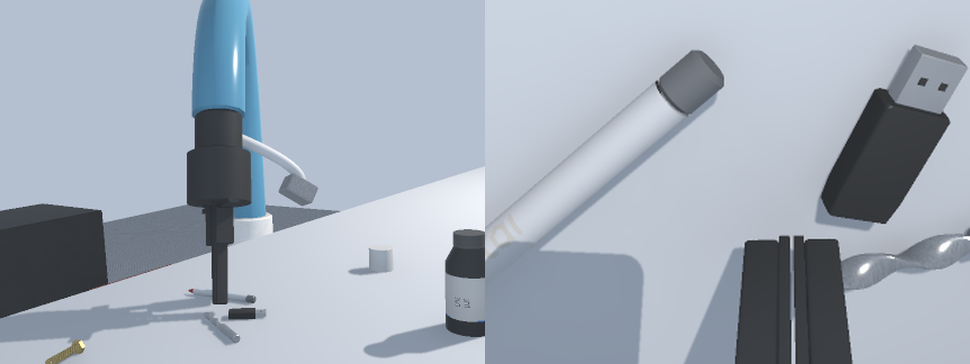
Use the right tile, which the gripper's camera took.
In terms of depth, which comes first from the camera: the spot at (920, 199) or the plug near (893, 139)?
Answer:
The plug near (893, 139)
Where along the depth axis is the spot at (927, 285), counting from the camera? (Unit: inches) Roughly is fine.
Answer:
8 in
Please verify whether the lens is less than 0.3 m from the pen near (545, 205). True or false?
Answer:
True
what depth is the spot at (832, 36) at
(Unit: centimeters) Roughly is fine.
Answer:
14 cm
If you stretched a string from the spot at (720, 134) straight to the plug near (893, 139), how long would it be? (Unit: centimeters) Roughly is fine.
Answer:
4 cm
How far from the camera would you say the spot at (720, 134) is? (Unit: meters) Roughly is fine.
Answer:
0.14 m
